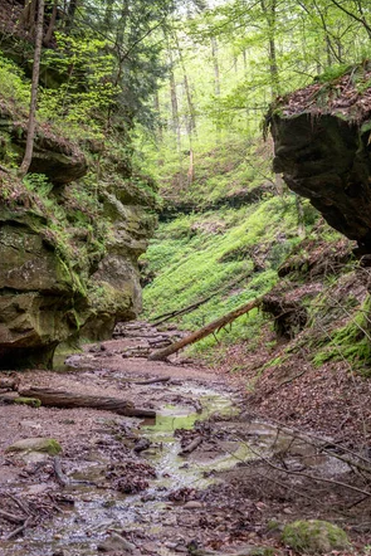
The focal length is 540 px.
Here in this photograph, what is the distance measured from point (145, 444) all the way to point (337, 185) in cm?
536

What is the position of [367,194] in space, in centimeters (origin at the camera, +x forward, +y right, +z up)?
(878, 302, 139)

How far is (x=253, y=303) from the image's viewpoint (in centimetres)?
1824

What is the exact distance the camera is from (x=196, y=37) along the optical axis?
11349 mm

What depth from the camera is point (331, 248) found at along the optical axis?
626 inches

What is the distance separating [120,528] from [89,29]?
69.1 ft

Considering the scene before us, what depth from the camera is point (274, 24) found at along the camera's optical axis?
14.8 metres

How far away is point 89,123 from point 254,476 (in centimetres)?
1821

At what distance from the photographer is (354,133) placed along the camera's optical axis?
8.09m

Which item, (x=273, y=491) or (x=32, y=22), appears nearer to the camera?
(x=273, y=491)

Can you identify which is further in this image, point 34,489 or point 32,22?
point 32,22

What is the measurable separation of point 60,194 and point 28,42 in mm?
6247

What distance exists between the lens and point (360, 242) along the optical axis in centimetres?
1033

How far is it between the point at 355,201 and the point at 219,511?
560cm

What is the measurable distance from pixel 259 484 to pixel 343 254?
8.87 metres

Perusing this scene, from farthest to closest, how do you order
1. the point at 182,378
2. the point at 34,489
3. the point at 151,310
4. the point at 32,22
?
the point at 151,310 → the point at 32,22 → the point at 182,378 → the point at 34,489

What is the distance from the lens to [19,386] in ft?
37.0

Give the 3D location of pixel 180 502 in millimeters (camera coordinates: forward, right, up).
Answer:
(6365, -58, -2583)

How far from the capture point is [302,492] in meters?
6.46

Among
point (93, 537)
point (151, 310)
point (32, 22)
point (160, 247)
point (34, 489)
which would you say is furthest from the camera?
point (160, 247)

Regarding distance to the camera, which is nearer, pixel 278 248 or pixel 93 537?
pixel 93 537

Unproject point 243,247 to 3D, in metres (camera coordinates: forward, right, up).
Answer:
(28.43, 3.08, 1.65)

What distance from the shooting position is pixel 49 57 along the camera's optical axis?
20389mm
